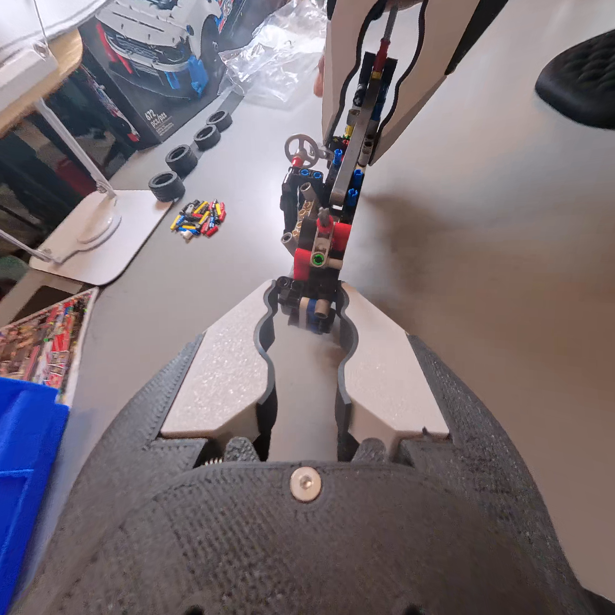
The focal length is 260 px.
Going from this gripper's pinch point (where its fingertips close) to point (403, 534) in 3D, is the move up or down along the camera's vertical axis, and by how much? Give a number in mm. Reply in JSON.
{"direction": "down", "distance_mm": 53}

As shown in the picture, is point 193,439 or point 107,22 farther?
point 107,22

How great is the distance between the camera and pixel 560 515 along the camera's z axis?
0.420 feet

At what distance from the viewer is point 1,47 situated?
9.72 inches

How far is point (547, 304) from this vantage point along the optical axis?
6.84 inches

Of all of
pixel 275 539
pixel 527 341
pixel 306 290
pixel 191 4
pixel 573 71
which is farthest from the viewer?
pixel 191 4

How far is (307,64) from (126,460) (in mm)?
571

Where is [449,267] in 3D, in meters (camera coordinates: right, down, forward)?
(0.114, -0.032, 0.207)

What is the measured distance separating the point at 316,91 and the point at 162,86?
41.6 centimetres

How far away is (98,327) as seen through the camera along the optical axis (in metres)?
0.294

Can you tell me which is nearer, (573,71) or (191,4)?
(573,71)

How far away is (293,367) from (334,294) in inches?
3.76

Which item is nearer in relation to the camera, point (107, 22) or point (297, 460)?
point (297, 460)

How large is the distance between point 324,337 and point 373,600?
17.3cm

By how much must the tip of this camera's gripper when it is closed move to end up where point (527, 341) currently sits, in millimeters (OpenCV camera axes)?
(142, 37, 14)

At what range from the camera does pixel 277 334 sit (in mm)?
224

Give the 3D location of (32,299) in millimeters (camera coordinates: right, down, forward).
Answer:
(-386, -11, 362)

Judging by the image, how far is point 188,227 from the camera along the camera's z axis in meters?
0.329

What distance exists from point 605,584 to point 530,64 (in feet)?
1.486

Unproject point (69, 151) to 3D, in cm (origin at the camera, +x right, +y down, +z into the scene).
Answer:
(-136.3, -89.7, 147.9)

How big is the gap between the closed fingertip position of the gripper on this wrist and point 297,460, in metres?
0.120

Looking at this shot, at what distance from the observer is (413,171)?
26.8 centimetres

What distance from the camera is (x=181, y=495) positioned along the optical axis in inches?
1.90

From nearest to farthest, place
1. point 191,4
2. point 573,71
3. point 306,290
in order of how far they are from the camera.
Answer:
point 306,290 → point 573,71 → point 191,4

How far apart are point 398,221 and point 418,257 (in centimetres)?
4.6

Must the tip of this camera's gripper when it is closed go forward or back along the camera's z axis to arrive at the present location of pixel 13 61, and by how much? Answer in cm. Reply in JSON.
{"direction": "forward", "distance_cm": 9.8}

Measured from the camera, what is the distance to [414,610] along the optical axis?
0.121 feet
